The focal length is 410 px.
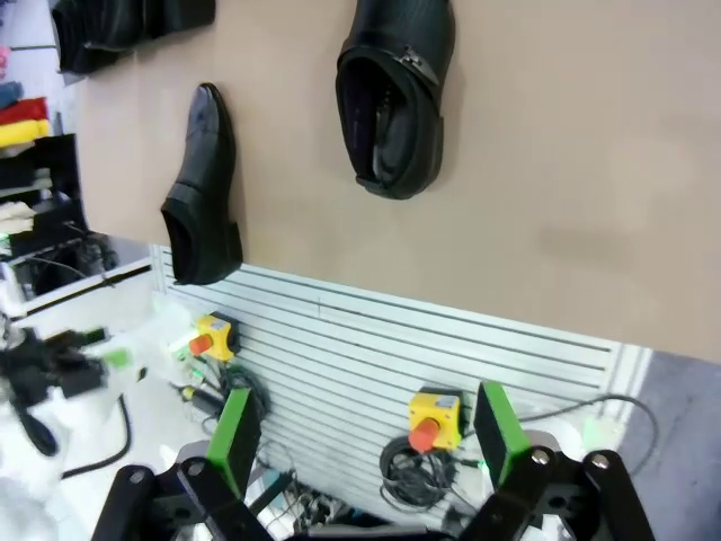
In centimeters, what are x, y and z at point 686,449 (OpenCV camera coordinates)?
(119.7, 62.5, 106.3)

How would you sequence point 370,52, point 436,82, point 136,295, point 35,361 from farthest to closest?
1. point 136,295
2. point 35,361
3. point 436,82
4. point 370,52

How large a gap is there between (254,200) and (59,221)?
8.989ft

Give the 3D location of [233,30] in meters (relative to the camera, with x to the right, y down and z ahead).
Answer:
(-0.168, -0.328, 0.456)

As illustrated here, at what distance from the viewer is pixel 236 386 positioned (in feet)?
2.90

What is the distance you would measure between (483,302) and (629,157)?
0.21 metres

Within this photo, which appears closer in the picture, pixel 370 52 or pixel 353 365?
pixel 370 52

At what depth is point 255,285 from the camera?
0.78m

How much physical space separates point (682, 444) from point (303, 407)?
1.35 m

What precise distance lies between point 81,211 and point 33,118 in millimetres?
1449

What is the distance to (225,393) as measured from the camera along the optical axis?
2.935ft

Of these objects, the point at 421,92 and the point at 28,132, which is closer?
the point at 421,92

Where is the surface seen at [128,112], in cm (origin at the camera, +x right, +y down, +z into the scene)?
(-42.0, -30.2, 61.8)

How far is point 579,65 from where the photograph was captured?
11.51 inches

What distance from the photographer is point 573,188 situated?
0.33 meters

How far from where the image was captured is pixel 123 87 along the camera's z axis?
1.992ft

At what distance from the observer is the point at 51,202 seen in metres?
2.46

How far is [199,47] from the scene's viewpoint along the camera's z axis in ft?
1.61

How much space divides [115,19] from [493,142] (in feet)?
1.57

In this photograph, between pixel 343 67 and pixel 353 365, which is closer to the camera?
pixel 343 67

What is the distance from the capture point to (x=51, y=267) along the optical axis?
264.9 centimetres

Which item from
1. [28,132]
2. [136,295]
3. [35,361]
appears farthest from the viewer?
[28,132]

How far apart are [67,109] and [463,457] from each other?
3.30 m
